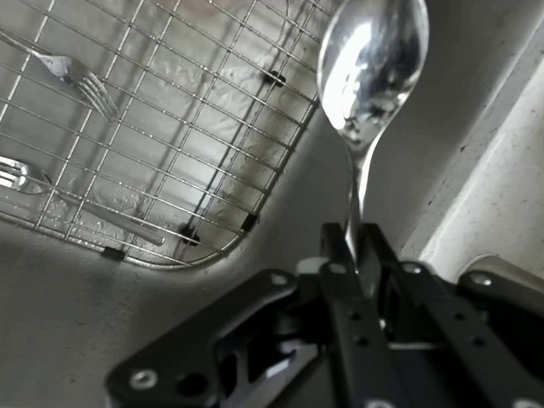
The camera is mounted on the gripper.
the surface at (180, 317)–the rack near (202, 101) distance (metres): 0.216
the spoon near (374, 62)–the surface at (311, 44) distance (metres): 0.288
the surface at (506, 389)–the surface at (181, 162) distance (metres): 0.393
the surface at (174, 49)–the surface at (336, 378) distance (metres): 0.380
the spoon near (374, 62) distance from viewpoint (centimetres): 17.4
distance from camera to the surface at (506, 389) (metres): 0.072
